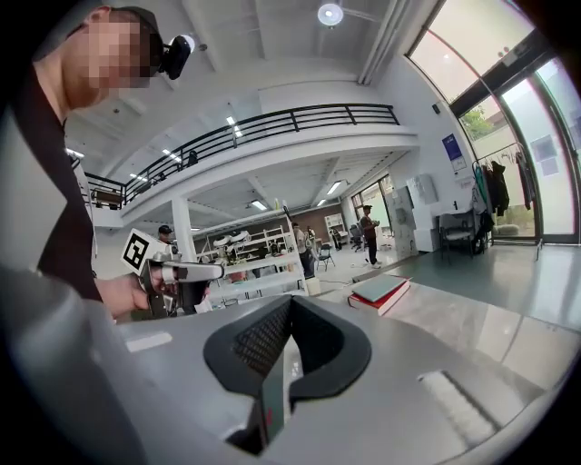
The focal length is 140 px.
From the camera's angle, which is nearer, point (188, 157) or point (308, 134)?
point (308, 134)

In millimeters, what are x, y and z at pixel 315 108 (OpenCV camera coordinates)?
(474, -2592, 2399)

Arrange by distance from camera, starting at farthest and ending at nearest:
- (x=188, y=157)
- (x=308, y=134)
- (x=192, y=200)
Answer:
(x=192, y=200), (x=188, y=157), (x=308, y=134)

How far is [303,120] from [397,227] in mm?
3595

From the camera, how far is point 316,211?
21.101ft

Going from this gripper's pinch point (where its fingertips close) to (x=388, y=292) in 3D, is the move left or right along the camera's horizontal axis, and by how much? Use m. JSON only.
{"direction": "right", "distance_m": 0.400}

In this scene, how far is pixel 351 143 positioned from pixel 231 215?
499.4cm

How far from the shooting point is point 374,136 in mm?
2168

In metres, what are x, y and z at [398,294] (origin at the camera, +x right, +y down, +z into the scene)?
(0.456, 0.292, 0.469)

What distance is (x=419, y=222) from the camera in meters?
2.442

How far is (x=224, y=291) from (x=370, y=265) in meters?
3.598

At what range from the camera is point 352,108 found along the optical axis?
243.5cm

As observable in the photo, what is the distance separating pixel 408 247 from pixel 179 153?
6.331 meters

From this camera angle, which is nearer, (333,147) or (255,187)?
(333,147)

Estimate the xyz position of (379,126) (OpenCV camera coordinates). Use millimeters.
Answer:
(1746, -2042, 2115)

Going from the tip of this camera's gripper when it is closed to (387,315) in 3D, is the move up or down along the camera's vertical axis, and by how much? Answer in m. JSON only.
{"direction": "down", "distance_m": 0.284}

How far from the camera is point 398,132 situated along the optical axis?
209.6 centimetres

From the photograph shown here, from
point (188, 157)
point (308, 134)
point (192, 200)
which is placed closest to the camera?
point (308, 134)

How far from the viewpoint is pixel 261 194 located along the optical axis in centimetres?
393.0

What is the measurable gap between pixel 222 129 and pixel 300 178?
2.317m

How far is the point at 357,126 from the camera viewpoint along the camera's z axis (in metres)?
2.119

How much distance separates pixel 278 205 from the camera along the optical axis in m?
2.428

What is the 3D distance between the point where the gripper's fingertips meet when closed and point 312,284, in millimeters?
2718

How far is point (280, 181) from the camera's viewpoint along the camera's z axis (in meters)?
3.650

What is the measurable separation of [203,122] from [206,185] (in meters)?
3.917

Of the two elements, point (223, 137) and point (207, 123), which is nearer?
point (223, 137)

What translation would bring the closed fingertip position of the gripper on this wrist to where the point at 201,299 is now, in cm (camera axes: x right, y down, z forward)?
(-18.4, 9.5, 12.4)
